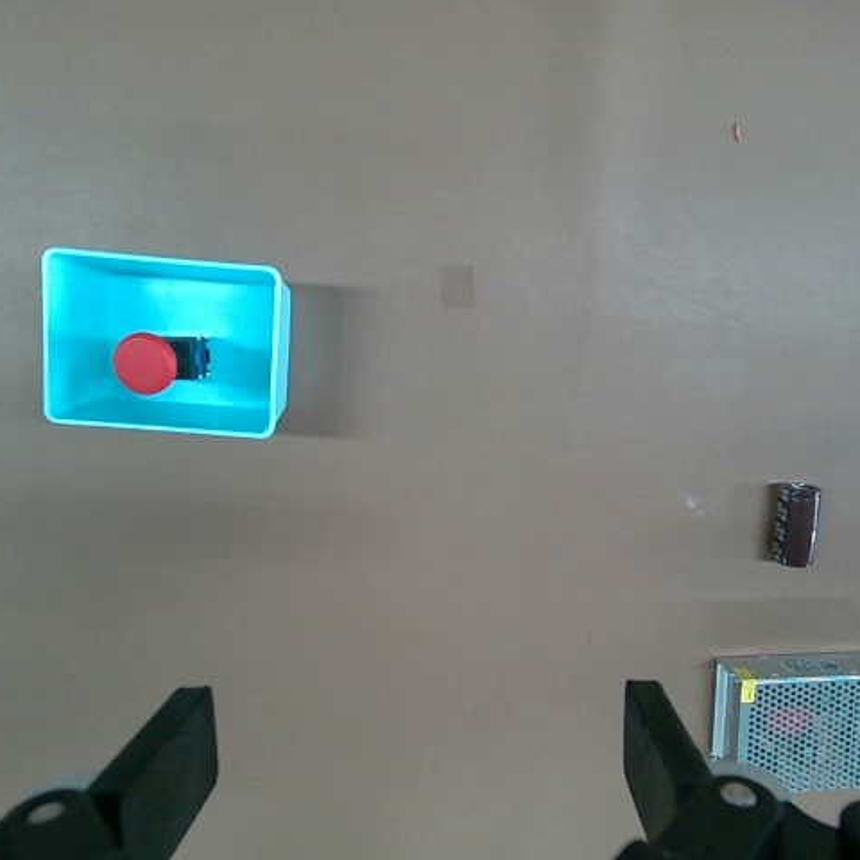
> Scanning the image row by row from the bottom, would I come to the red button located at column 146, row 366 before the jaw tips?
No
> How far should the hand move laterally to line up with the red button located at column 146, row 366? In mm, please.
Left: 188 mm
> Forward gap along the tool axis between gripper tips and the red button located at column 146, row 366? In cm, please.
Roughly 26.9 cm
